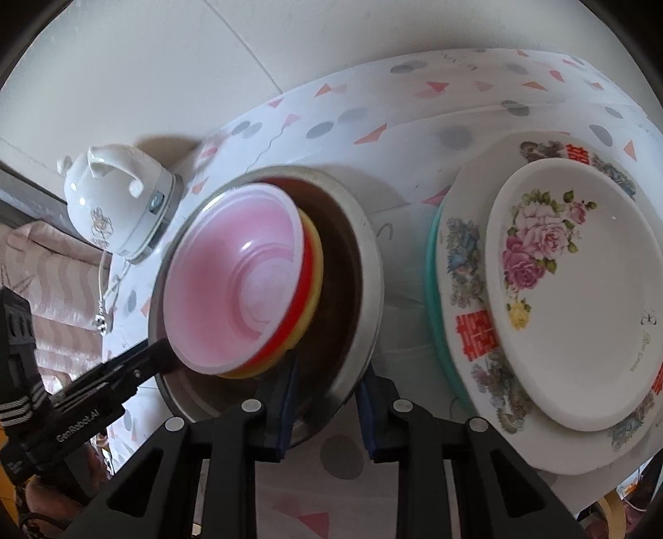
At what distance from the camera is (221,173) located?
0.833 feet

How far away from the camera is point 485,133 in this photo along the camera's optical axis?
145 millimetres

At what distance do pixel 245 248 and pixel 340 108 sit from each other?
0.170 meters

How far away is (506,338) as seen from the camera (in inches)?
3.41

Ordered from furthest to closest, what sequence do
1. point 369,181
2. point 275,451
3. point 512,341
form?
point 369,181, point 512,341, point 275,451

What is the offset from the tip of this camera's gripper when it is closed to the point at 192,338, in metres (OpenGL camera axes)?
(-0.084, 0.004, -0.012)

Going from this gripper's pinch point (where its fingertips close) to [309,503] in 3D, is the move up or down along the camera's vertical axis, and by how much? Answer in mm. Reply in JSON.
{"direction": "down", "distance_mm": 101}

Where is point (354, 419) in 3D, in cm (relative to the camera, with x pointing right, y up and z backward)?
(1.6, -7.5, -12.9)

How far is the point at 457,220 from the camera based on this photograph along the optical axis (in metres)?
0.110

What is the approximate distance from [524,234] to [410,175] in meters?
0.088

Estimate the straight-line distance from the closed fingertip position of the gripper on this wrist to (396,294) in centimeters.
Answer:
5.1

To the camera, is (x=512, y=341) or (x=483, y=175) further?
(x=483, y=175)

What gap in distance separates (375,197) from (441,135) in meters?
0.079

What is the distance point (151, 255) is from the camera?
285mm

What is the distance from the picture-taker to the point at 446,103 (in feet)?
0.547

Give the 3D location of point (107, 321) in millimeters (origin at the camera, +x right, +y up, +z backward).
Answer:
(-357, -59, -300)

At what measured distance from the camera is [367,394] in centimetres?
8.6

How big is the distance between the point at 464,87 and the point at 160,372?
36.6 cm

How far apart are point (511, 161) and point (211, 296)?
0.684 ft

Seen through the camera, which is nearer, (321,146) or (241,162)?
(321,146)

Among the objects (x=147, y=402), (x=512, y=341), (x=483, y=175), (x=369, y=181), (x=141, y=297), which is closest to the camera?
(x=512, y=341)

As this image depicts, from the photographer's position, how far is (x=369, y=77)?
0.695ft

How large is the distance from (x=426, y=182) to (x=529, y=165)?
0.074 metres

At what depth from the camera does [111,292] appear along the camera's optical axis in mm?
334

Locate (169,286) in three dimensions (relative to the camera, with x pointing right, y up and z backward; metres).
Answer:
(-0.105, 0.000, -0.149)

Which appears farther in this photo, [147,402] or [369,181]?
[147,402]

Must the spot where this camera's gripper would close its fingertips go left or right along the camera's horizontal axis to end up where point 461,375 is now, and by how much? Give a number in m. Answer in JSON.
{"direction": "right", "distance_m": 0.054}
